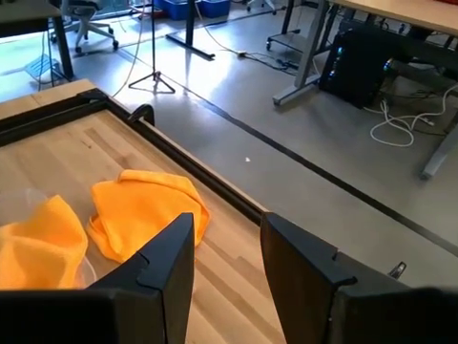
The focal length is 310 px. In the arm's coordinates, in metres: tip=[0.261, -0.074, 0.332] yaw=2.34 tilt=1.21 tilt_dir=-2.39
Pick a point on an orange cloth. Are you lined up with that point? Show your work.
Orange cloth: at (142, 200)
Where the gripper would land if lowered vertically: below the image
Gap right in the image ≈ -0.095 m
Gap up in the image ≈ 0.290 m
Image right, in the arm's axes = (cos(yaw), sin(yaw)) = (cos(2.34), sin(2.34)) = (-0.696, 0.718)
Image up, in the arm's axes = (-sin(yaw), cos(yaw)) = (-0.718, -0.696)
Move = gap right × image right + gap up × image up = -0.095 × (-0.696, 0.718) + 0.290 × (-0.718, -0.696) = (-0.142, -0.270) m
Goal = tip + move = (0.261, -0.074) + (-0.142, -0.270) = (0.119, -0.344) m
Distance to move = √((-0.142)² + (-0.270)²) = 0.305 m
Lined up (within 0.02 m)? 0.305 ≥ 0.02, so no
